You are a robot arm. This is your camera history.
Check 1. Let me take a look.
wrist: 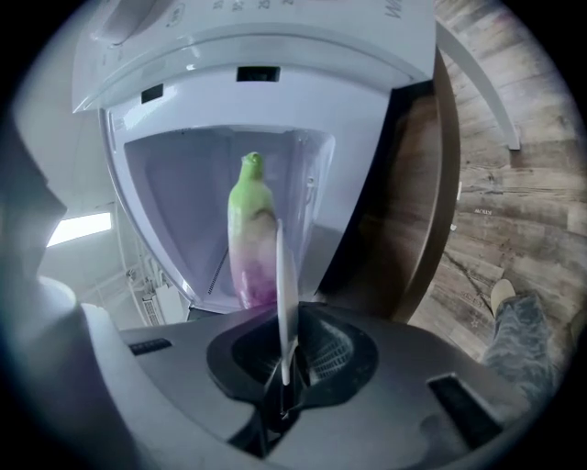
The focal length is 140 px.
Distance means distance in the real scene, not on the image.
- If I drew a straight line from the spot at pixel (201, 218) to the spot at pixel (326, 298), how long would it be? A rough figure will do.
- About 252 mm
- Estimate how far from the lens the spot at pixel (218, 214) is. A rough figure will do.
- About 302 mm
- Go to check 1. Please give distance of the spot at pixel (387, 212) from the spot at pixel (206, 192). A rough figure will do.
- About 289 mm
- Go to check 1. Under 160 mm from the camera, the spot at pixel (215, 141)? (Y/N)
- N
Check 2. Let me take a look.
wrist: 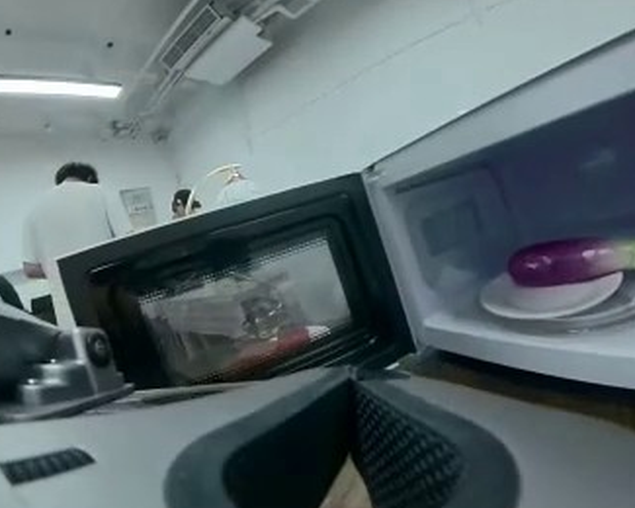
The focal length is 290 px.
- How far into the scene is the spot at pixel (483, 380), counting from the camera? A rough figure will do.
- About 266 mm
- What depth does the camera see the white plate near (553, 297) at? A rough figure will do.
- About 234 mm
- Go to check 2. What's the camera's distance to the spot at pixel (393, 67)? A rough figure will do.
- About 2114 mm
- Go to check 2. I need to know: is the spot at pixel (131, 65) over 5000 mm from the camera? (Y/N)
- N
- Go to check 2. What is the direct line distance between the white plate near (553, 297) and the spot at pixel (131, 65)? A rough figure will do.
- About 4152 mm
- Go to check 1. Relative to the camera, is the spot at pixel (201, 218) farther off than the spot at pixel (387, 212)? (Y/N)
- Y
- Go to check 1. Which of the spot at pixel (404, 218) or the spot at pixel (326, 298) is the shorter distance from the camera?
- The spot at pixel (404, 218)
